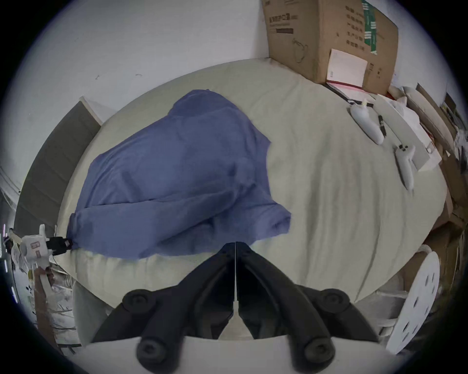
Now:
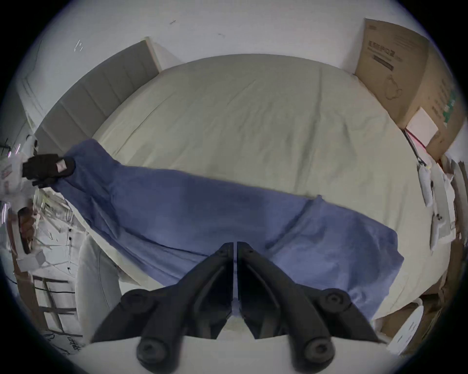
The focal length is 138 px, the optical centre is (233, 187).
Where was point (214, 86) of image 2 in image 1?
[134, 128]
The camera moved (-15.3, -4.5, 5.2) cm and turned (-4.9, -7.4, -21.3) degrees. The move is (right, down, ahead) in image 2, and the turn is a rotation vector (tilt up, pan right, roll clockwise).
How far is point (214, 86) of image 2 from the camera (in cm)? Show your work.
In image 1: (134, 128)
Lens distortion: too large to triangulate
Depth by eye ≈ 37.8 cm
